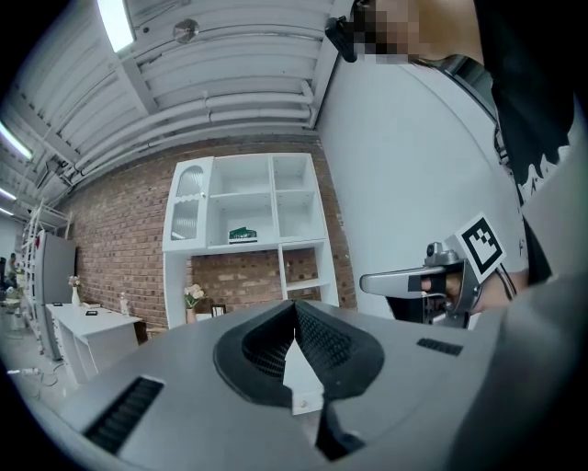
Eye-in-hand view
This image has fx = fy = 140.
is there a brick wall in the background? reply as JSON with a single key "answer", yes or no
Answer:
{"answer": "yes"}
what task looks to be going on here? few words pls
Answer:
using a hand-held gripper near a shelf unit
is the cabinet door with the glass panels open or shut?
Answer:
The glass-paneled door looks shut.
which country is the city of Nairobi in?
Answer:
Nairobi is in Kenya.
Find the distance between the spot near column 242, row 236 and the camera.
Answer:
The range from the camera to the spot near column 242, row 236 is 75.0 centimetres.
